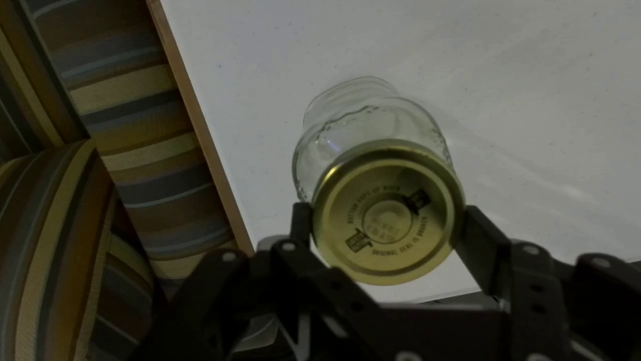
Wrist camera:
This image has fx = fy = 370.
Side to side, the width of the gold lid is about 6.4 cm.
